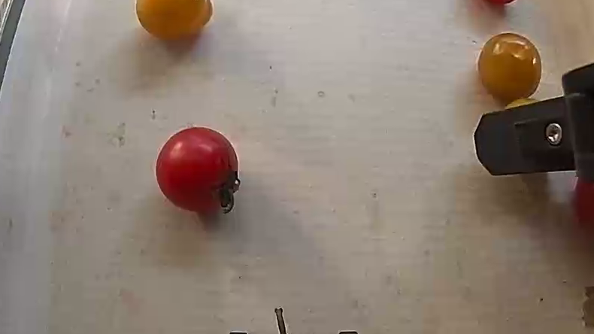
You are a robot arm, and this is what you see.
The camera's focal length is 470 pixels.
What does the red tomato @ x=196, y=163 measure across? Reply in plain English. Just about 22 millimeters.
